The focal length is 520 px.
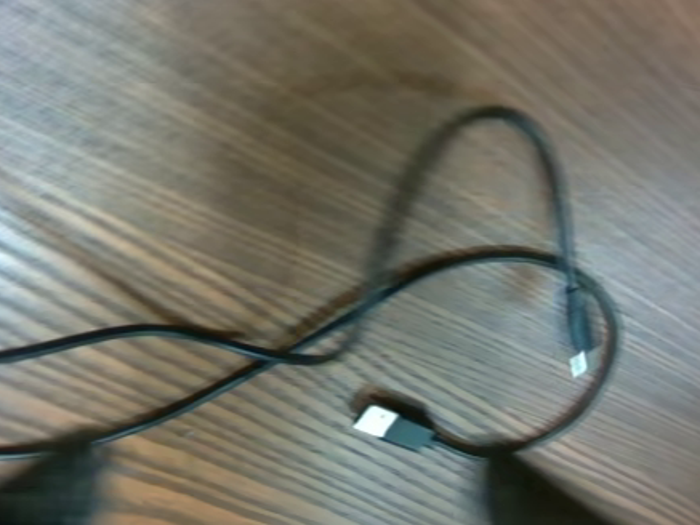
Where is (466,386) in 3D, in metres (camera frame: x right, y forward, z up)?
(0.043, 0.199, -0.047)

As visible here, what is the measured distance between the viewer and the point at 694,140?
170mm

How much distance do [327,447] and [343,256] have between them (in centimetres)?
8.3

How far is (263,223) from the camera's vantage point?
0.149m

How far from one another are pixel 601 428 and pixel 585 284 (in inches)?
3.10

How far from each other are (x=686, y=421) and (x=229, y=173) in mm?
226

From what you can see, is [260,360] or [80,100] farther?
[260,360]

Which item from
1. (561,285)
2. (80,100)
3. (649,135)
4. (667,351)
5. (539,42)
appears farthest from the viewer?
(667,351)

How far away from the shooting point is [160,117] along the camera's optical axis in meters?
0.128

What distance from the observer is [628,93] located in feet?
0.514

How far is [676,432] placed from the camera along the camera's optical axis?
9.53 inches

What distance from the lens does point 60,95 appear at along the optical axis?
0.393 feet

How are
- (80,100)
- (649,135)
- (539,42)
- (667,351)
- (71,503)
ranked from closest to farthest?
(71,503), (80,100), (539,42), (649,135), (667,351)

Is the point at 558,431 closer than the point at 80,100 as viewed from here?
No

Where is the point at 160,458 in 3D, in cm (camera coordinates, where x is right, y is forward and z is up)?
(-6.9, 18.3, -7.2)

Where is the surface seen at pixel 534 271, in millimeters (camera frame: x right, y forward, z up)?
(61, 180, -3)

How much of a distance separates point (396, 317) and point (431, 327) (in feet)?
0.046

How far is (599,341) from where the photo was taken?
0.203 metres

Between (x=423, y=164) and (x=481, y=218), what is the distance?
2.8cm

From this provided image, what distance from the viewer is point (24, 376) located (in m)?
0.154

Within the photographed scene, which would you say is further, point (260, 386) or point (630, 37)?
point (260, 386)

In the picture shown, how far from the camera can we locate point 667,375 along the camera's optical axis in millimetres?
222
